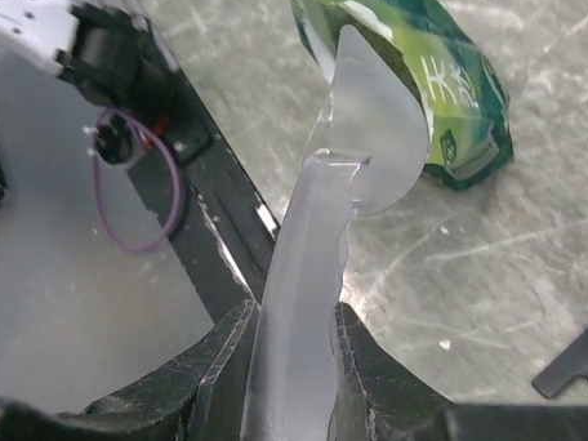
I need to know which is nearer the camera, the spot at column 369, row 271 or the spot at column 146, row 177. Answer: The spot at column 369, row 271, I think.
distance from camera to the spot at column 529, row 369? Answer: About 16.7 inches from the camera.
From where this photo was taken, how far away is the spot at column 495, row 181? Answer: Around 18.5 inches.
